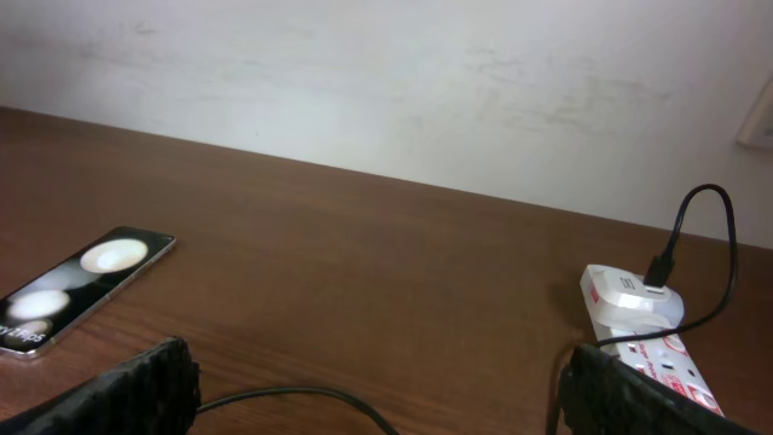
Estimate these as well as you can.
the phone lateral position vs fingertips = left: 27.3 cm
end effector to the phone axial = 19.0 cm
